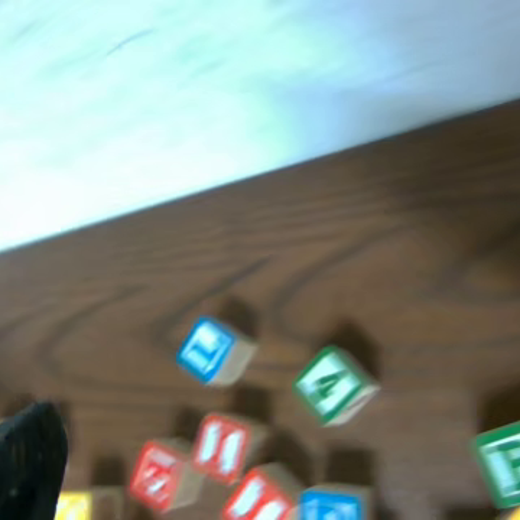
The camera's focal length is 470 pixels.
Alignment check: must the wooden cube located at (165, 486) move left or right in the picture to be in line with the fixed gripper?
Right
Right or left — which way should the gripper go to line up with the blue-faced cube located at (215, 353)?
Left
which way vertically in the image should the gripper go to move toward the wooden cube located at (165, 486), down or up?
Down
